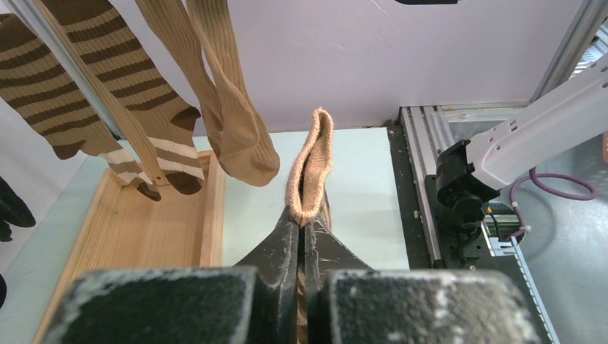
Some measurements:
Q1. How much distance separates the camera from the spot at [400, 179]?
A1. 0.602 m.

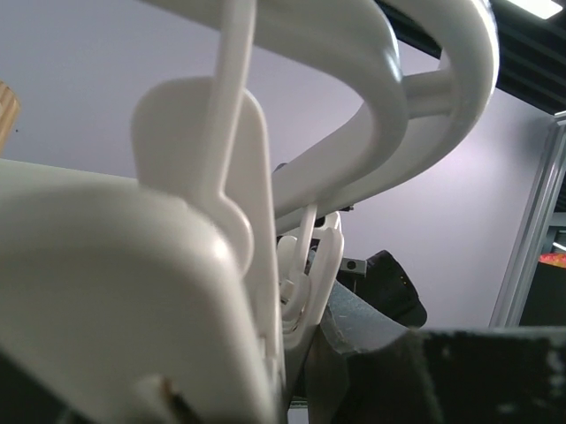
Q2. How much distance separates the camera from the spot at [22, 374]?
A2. 0.031 m.

